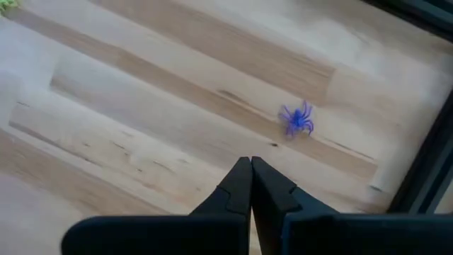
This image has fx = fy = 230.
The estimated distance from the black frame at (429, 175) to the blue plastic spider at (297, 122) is one hundred twenty-three millimetres.
